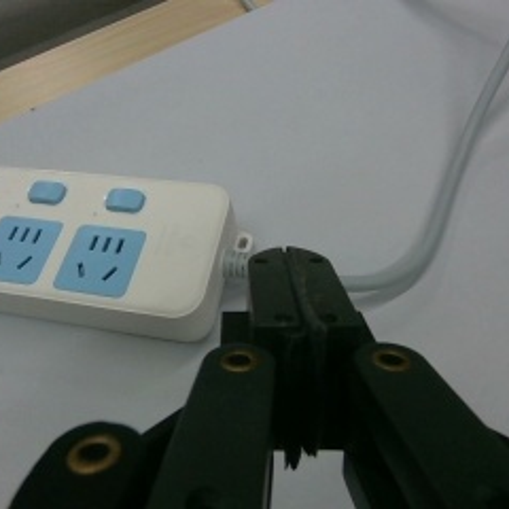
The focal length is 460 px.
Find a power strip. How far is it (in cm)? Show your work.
Location: (75, 249)
Opposite edges: (52, 318), (74, 173)
Apparent size = √((74 − 52)² + (318 − 173)²) = 147 px
Physical size ≈ 7.2 cm
Depth = focal length × physical size ÷ apparent size = 460 × 7.2 ÷ 147 = 22.5 cm
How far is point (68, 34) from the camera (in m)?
1.599
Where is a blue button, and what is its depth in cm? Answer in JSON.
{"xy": [47, 191], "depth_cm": 22.3}
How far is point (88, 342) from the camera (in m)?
0.214
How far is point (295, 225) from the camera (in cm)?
23.9
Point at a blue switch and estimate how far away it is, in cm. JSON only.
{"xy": [124, 200], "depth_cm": 21.4}
